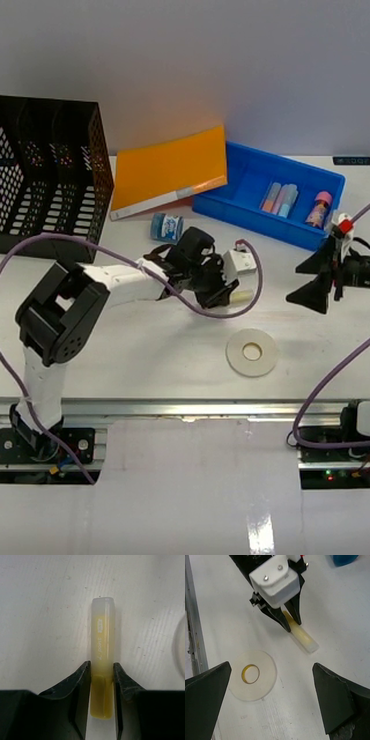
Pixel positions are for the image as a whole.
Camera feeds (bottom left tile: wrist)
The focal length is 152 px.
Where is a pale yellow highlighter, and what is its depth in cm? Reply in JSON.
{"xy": [102, 643], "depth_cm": 14.3}
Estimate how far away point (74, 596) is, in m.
0.160
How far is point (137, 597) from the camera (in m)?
0.162
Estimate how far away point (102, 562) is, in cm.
16.0
